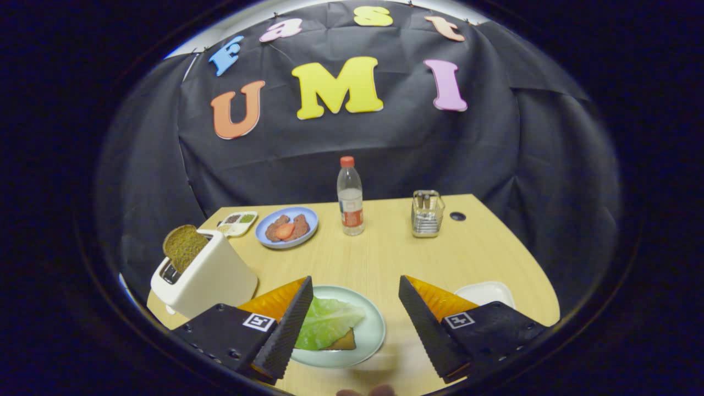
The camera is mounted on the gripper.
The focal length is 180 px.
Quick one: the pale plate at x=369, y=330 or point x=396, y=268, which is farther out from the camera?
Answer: point x=396, y=268
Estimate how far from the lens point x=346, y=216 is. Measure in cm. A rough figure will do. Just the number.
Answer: 47
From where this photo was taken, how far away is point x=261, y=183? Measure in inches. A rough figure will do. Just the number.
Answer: 30
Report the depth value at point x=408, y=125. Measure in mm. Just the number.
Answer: 654
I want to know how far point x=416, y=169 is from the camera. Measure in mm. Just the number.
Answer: 746
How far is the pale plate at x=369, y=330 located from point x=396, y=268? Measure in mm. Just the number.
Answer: 178
